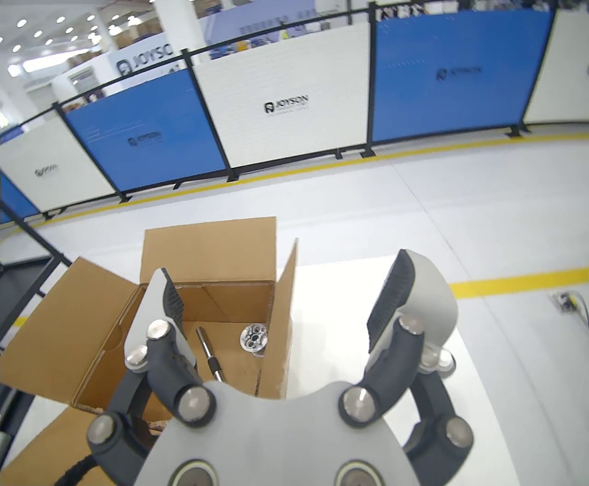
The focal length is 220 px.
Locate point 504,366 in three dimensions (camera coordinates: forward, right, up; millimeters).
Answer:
(842, 900, -490)

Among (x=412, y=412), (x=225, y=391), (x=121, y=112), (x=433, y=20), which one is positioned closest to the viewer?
(x=225, y=391)

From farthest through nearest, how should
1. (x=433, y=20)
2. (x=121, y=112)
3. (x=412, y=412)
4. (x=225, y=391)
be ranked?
(x=121, y=112), (x=433, y=20), (x=412, y=412), (x=225, y=391)

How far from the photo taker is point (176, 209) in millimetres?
2232

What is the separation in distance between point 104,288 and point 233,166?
7.404 feet

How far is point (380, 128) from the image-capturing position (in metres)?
2.10

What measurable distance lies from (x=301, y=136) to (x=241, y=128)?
604mm

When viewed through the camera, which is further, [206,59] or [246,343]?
[206,59]

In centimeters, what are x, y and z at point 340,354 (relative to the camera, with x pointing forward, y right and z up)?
(43.7, 10.6, -21.5)

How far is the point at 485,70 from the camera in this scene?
1649 millimetres

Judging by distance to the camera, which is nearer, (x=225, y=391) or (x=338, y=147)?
(x=225, y=391)

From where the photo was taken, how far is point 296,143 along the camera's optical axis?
225.2 cm

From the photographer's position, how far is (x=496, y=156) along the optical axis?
6.040ft

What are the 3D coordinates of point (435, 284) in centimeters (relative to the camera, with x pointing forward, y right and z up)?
(8.0, 5.5, -1.5)

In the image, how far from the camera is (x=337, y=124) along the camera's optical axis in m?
2.10

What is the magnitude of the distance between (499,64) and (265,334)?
2.77m

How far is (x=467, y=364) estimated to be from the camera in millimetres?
374

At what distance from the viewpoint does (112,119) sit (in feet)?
6.92

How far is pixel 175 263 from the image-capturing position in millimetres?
435

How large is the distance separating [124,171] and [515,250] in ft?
11.81

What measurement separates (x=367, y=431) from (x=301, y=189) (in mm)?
2051

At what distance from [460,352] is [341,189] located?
165.7cm

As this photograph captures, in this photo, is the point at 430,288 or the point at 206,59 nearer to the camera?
the point at 430,288
